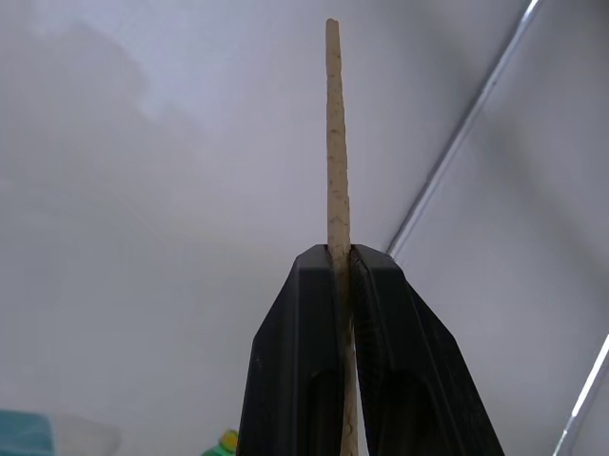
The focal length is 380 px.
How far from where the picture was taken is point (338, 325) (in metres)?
0.065

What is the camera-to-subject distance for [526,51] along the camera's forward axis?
716 mm

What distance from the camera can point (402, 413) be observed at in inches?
2.47

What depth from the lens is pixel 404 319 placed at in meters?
0.067

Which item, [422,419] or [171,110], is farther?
[171,110]

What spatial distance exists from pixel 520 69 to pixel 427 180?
29.3cm

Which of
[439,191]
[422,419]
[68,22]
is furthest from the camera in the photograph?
[439,191]

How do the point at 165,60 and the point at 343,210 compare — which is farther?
the point at 165,60

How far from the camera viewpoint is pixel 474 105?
70.1 cm

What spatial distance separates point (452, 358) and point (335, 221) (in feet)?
0.147

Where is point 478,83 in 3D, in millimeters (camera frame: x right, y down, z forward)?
(327, -276, 699)

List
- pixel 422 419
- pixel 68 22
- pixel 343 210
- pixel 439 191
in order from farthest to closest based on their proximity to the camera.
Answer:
pixel 439 191, pixel 68 22, pixel 343 210, pixel 422 419

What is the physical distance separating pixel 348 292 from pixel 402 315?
0.077 feet

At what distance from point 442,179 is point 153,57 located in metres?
0.507

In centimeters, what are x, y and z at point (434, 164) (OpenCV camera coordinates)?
(23.8, -11.9, 68.4)

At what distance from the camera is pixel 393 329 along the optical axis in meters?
0.066

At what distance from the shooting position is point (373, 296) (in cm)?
7.2

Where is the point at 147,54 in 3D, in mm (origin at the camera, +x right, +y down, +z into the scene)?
(-198, -224, 474)

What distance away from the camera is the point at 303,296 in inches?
2.76

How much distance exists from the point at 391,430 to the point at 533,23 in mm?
886

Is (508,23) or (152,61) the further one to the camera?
(508,23)

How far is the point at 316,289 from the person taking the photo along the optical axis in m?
0.071

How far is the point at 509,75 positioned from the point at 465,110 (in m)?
0.117
